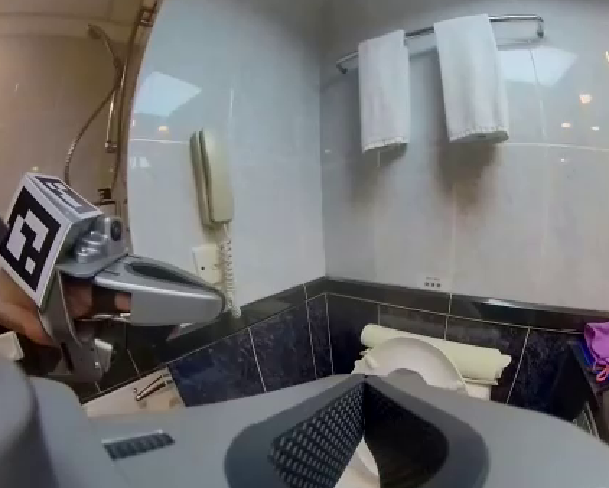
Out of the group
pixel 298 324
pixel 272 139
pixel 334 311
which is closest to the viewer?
pixel 272 139

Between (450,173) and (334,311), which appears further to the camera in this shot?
(334,311)

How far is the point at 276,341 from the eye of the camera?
2.192 feet

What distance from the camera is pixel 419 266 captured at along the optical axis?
55.9cm

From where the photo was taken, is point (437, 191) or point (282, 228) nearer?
point (437, 191)

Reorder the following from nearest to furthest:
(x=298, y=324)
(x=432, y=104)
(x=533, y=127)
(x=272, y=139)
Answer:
(x=533, y=127) → (x=432, y=104) → (x=272, y=139) → (x=298, y=324)

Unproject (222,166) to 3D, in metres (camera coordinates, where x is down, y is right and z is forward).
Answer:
(-0.167, -0.181, 0.479)

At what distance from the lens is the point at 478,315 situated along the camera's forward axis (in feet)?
1.440

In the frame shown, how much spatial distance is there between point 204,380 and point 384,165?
77.0 cm

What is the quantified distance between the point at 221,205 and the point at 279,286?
1.002ft

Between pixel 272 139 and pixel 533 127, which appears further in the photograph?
pixel 272 139

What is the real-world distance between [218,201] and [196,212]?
0.069 m

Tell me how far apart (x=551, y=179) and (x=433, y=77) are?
1.370 ft

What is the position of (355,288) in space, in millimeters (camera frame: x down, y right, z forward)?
(153, 174, 729)

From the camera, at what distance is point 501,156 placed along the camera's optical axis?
371mm

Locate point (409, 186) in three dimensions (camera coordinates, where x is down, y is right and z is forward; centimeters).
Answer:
(-16.8, 28.6, 55.8)

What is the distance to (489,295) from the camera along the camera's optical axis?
418 millimetres

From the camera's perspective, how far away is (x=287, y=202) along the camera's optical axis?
0.694 meters

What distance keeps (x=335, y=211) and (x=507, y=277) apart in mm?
573

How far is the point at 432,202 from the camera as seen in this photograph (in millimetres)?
514

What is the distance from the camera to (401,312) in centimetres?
61.3

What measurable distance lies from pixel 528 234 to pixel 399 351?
43.3 cm

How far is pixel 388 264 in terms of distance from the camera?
24.81 inches
